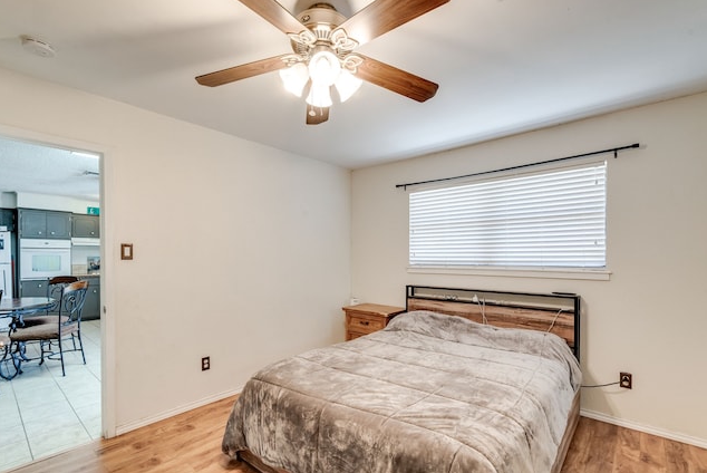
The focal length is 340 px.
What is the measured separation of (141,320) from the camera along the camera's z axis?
2.61m

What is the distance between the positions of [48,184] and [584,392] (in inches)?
300

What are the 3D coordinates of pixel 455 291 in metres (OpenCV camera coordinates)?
(1.06, 0.57, 3.51)

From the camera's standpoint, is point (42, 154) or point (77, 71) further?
point (42, 154)

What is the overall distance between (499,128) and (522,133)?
0.28 metres

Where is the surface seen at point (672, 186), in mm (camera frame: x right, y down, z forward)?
(2323, -361, 2446)

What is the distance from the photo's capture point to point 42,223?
637 cm

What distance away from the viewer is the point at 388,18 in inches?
48.3

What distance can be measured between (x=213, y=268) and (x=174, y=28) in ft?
6.41

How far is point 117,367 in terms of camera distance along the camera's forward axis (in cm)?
247

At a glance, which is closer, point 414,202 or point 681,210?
point 681,210

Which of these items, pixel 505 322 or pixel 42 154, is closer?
pixel 505 322

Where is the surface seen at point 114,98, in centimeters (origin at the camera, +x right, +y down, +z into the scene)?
(-175, -101, 247)

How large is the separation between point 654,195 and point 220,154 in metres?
3.56

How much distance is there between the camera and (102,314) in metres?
2.44

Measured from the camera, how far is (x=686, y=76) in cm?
214

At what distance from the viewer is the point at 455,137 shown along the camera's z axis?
3244 mm

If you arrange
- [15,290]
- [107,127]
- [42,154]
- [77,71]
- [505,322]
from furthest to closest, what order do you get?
[15,290], [42,154], [505,322], [107,127], [77,71]

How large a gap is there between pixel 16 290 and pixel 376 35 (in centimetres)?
801

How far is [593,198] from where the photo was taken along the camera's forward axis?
2.77m

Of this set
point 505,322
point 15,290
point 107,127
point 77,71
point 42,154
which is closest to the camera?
point 77,71

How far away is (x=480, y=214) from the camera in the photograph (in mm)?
3417

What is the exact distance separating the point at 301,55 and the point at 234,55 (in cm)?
62
